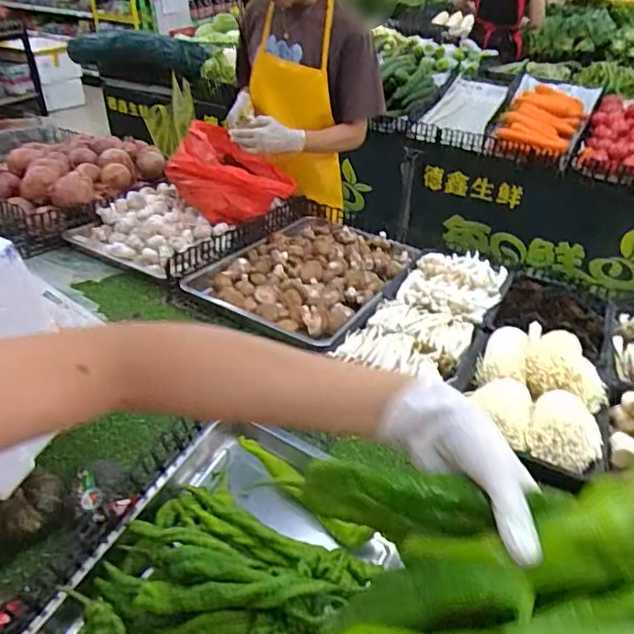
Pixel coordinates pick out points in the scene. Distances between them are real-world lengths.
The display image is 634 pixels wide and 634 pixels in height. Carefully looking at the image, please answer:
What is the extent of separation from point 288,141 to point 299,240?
0.246m

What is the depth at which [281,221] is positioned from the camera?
1.483 m

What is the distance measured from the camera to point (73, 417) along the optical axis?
32.5cm

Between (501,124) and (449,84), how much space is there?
411 mm

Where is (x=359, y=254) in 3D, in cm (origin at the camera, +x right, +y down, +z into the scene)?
(10.8, -15.8, 135.0)

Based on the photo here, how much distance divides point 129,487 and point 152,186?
3.066 ft

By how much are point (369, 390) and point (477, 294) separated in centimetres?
88.2

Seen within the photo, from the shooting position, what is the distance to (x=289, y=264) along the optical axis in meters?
1.300

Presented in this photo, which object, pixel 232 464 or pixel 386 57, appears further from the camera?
pixel 386 57

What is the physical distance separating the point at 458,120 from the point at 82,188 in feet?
4.758

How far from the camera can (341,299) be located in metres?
1.206

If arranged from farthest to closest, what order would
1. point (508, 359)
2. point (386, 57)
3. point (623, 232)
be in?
point (386, 57), point (623, 232), point (508, 359)

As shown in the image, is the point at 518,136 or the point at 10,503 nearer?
the point at 10,503

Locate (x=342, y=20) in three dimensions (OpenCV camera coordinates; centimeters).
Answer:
(5.7, -67.3, 120.0)

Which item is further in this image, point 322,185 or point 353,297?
point 322,185

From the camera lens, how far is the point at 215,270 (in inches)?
48.29

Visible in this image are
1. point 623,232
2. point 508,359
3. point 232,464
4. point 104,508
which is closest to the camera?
point 104,508

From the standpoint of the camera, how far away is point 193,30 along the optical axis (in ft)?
8.329

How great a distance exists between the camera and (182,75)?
86.99 inches

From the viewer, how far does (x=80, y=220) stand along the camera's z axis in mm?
1277

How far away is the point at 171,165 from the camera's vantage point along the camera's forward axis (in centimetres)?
128.7

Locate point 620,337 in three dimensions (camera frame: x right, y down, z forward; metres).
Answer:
(0.619, 0.042, 1.097)

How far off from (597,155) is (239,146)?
1162 mm
